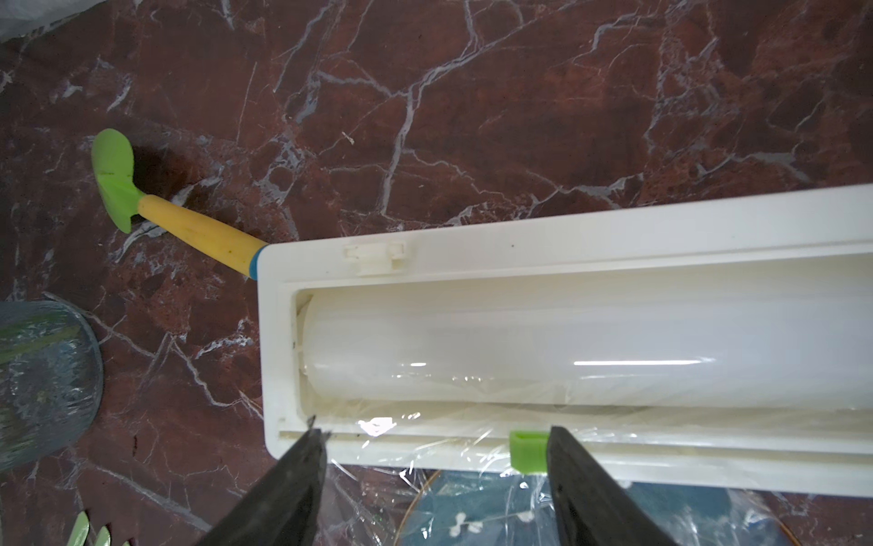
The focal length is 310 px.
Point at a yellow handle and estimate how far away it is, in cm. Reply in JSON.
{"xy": [228, 245], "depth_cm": 20.5}
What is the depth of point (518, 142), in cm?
19.1
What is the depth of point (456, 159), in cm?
19.9
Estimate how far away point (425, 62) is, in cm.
20.4
